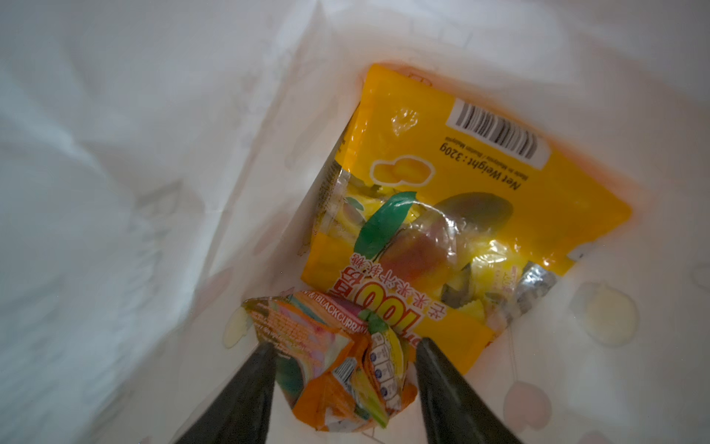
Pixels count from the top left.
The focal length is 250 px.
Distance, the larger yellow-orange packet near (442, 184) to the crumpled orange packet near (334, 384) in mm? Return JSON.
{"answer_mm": 138}
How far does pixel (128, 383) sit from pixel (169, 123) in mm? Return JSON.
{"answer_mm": 84}
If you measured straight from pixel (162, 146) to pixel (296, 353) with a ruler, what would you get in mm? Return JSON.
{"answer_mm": 140}
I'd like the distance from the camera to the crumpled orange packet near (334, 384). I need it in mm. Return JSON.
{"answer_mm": 165}
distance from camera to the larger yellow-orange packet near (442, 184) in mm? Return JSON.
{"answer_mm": 137}
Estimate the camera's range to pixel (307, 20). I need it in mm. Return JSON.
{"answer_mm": 68}
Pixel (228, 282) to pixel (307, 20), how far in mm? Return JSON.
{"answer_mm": 106}
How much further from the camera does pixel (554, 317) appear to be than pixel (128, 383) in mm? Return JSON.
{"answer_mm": 54}
